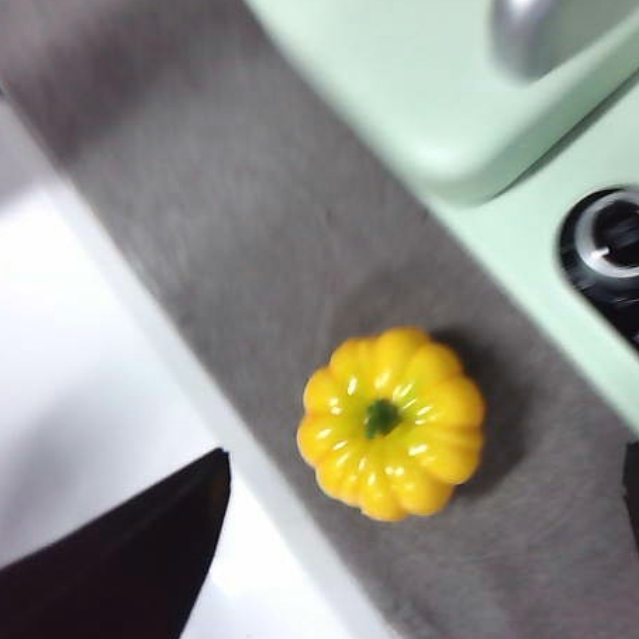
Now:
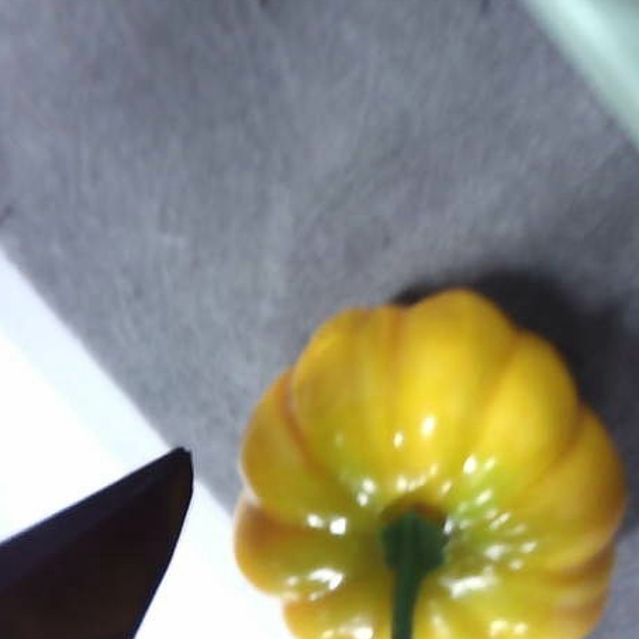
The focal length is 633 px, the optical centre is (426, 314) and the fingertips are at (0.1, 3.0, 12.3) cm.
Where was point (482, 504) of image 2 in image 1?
[407, 397]
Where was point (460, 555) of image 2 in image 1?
[399, 421]
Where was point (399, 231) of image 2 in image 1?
[386, 313]
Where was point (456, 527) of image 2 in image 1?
[397, 408]
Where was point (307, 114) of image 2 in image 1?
[344, 265]
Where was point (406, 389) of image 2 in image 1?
[377, 357]
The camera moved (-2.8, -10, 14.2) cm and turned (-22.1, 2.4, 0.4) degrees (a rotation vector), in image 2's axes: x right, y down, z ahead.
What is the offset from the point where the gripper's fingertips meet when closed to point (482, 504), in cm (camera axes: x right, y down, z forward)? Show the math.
Same point in image 1: (407, 397)
Lens distortion: small
With the camera's turn undone = (407, 397) rotated by (22.1, -2.4, -0.4) degrees = (379, 149)
Parallax in y = 149 − 504 = -355 px
Pixels from centre = 149 − 314 = -165 px
Depth = (focal length × move down − pixels from centre × move ahead) / parallax = (633 × (-10) − (-165) × 14.2) / (-355) = (-6330 − (-2343)) / (-355) = -3987 / (-355) = 11.2 cm
Right of the camera = (x − centre x) × depth / focal length = (482 − 426) × 11.2 / 633 = 1.0 cm
Down from the camera = (y − centre y) × depth / focal length = (504 − 314) × 11.2 / 633 = 3.4 cm
From the fingertips = (right, down, depth) − fingertips = (1.0, 3.4, 11.2) − (0.1, 3.0, 12.3) = (0.9, 0.4, -1.1) cm
Between the fingers? yes
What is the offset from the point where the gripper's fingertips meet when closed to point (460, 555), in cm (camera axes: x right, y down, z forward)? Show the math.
Same point in image 1: (399, 421)
Lens distortion: small
With the camera's turn undone = (399, 421) rotated by (22.1, -2.4, -0.4) degrees = (372, 174)
Parallax in y = 174 − 555 = -381 px
Pixels from centre = 174 − 314 = -140 px
Depth = (focal length × move down − pixels from centre × move ahead) / parallax = (633 × (-10) − (-140) × 14.2) / (-381) = (-6330 − (-1988)) / (-381) = -4342 / (-381) = 11.4 cm
Right of the camera = (x − centre x) × depth / focal length = (460 − 426) × 11.4 / 633 = 0.6 cm
Down from the camera = (y − centre y) × depth / focal length = (555 − 314) × 11.4 / 633 = 4.3 cm
From the fingertips = (right, down, depth) − fingertips = (0.6, 4.3, 11.4) − (0.1, 3.0, 12.3) = (0.5, 1.3, -0.9) cm
Between the fingers? yes
